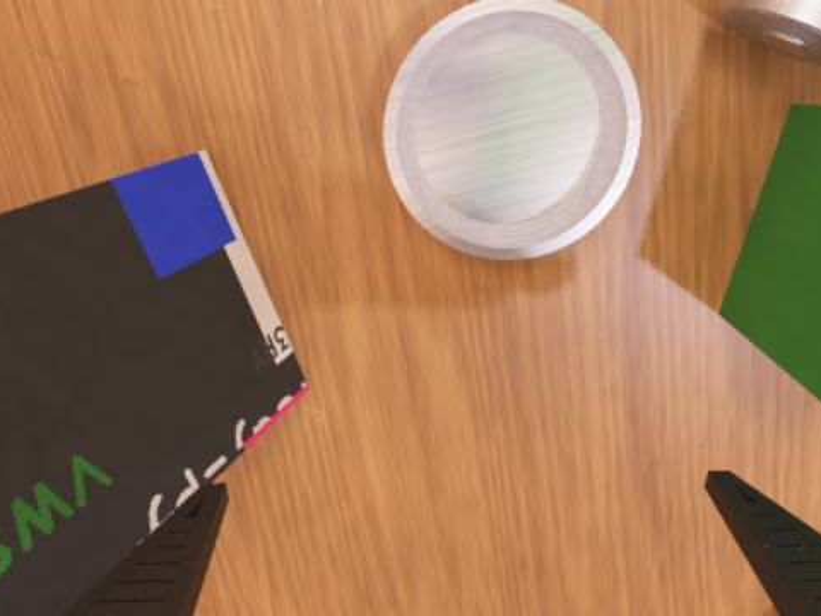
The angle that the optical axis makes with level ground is 71 deg.
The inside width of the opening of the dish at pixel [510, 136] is 6 centimetres.
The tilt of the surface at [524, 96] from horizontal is 0 deg.
